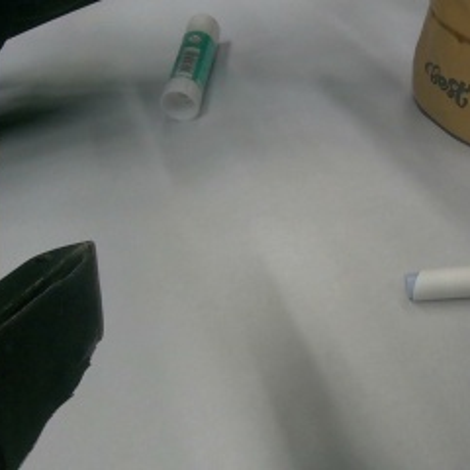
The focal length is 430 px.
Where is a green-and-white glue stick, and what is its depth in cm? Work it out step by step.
Pixel: (192, 61)
Edge pixels: (175, 62), (211, 72)
Size in pixels = √((211 - 175)² + (72 - 62)²) = 37 px
True size ≈ 2.5 cm
Depth = focal length · true size / size in pixels = 430 · 2.5 / 37 = 29.1 cm
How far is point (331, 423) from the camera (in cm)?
15.7
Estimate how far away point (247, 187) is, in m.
0.24
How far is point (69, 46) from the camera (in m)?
0.40
